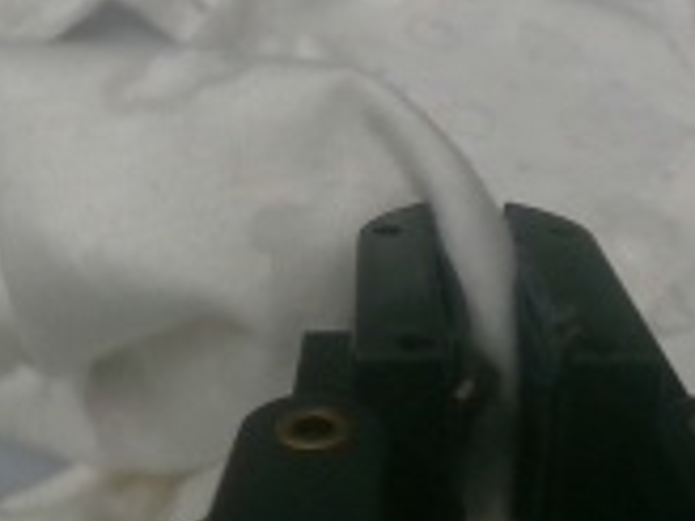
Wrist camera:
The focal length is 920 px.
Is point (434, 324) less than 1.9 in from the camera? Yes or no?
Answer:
no
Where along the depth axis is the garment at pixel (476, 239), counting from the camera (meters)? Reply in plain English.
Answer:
The estimated depth of the garment at pixel (476, 239) from the camera is 0.094 m.
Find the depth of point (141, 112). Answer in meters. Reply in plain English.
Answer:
Point (141, 112) sits 0.117 m from the camera.
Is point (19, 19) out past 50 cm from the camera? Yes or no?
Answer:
no
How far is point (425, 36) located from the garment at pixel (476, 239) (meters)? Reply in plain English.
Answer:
distance from point (425, 36) to the garment at pixel (476, 239) is roughly 0.191 m
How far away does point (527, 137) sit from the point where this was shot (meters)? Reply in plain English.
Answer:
From where the picture was taken, point (527, 137) is about 0.245 m away.
